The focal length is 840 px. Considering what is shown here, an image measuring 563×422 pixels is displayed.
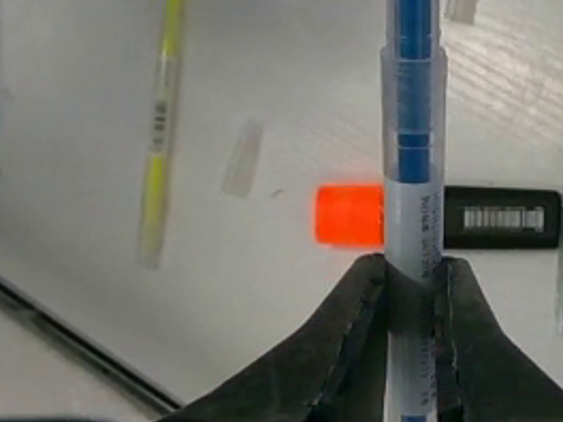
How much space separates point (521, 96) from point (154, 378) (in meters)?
0.217

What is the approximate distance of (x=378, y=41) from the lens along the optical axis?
366 millimetres

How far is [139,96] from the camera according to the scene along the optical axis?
42.4 cm

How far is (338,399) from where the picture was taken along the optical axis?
0.284 feet

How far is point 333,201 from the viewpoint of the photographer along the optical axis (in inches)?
14.16

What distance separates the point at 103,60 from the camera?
17.10 inches

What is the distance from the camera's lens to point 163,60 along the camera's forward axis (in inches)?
16.37

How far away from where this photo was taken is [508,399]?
83mm

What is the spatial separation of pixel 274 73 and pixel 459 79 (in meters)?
0.089

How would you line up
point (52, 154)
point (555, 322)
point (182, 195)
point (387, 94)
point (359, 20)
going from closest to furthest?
point (387, 94) < point (555, 322) < point (359, 20) < point (182, 195) < point (52, 154)

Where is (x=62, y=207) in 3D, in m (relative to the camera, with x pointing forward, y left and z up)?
(0.444, 0.106, 0.002)

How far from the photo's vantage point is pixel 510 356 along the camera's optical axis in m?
0.096

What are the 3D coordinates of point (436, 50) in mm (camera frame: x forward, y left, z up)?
(122, -23, 24)

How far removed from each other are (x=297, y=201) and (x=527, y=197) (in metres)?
0.108

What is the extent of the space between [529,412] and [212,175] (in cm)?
33.2

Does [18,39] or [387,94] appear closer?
[387,94]

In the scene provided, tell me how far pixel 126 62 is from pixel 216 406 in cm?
36.0

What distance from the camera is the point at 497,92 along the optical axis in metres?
0.341

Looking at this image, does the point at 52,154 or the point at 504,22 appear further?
the point at 52,154

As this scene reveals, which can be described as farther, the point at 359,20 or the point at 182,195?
the point at 182,195

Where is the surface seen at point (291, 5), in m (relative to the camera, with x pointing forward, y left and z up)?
(0.386, -0.005, 0.095)

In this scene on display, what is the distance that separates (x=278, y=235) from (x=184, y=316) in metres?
0.062

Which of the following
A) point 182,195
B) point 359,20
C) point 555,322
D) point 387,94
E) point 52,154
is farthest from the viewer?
point 52,154
